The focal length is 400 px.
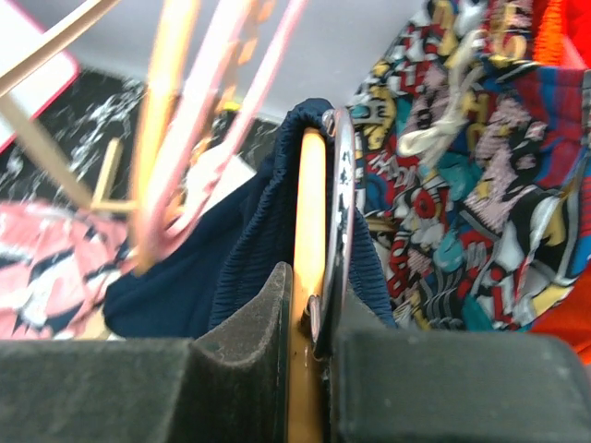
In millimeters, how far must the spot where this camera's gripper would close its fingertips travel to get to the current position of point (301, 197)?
30

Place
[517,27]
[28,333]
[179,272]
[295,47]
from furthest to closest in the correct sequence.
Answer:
[295,47], [28,333], [179,272], [517,27]

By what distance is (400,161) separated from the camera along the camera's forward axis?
57.1 centimetres

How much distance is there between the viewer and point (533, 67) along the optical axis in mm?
242

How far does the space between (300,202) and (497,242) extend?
193 millimetres

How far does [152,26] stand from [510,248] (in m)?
0.676

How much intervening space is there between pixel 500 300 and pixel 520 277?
0.028 meters

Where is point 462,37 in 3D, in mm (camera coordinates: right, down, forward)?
(163, -180, 376)

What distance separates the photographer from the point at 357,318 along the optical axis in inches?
3.45

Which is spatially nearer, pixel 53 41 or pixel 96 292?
pixel 53 41

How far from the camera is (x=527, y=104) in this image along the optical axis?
266 millimetres

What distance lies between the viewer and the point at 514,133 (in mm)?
291

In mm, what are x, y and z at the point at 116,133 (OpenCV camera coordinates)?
(-305, -152, 719)

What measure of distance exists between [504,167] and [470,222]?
0.170 feet

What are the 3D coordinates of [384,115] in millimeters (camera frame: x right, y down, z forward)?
(153, -180, 672)

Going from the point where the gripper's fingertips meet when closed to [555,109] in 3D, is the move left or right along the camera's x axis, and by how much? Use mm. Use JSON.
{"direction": "right", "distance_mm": 158}

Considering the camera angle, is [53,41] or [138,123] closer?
[53,41]

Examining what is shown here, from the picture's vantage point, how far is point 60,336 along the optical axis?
1.728 ft

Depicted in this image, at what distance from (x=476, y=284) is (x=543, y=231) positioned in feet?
0.231

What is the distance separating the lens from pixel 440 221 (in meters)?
0.451

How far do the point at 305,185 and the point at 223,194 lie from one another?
483mm

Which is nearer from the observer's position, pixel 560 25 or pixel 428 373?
pixel 428 373

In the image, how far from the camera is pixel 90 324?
535 millimetres

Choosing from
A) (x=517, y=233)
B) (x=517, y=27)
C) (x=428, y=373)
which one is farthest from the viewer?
(x=517, y=27)

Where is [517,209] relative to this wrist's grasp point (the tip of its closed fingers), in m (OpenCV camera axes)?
(0.146, -0.027, 0.112)

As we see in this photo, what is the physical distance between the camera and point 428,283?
393 mm

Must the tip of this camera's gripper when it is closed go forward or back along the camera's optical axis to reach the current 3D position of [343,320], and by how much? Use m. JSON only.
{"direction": "back", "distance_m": 0.063}
